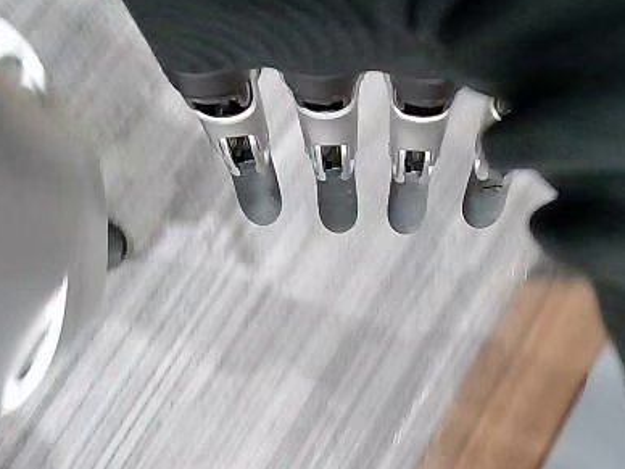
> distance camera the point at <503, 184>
~0.140 m
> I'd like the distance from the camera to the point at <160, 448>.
~0.529 m
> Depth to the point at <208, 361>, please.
~0.542 m
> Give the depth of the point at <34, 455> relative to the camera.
~0.511 m
